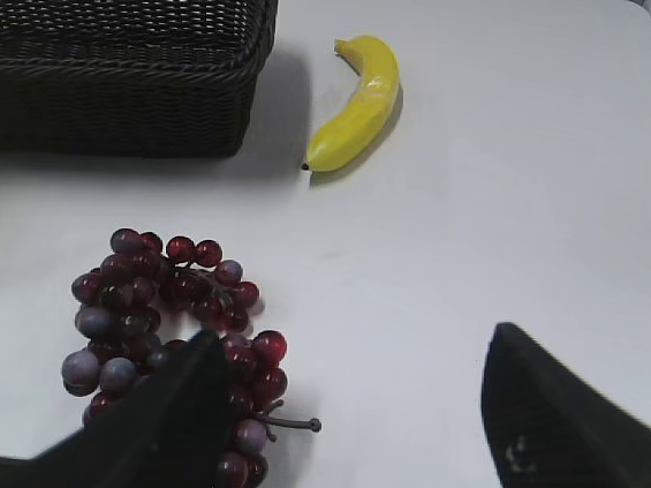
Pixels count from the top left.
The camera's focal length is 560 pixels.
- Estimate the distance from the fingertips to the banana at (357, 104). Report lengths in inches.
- The fingertips are 14.7 inches from the banana at (357, 104).
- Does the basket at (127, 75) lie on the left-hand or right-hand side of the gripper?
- Going by the photo, left.
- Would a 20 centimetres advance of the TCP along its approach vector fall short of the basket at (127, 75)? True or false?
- True.
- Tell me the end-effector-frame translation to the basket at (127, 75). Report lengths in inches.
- The hand-frame displacement from the fingertips to the basket at (127, 75) is 5.6 inches to the left, 1.1 inches up and 11.0 inches forward.
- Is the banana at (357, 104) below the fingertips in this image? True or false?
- False.
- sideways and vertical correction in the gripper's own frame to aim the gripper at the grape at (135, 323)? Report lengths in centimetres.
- The sideways and vertical offset from the gripper's axis to the grape at (135, 323) is 12.2 centimetres to the left and 9.2 centimetres down.
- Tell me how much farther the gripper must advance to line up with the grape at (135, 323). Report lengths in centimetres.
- 17.7 centimetres in the pointing direction.
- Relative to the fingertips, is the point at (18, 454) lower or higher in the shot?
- The point at (18, 454) is lower in the shot.
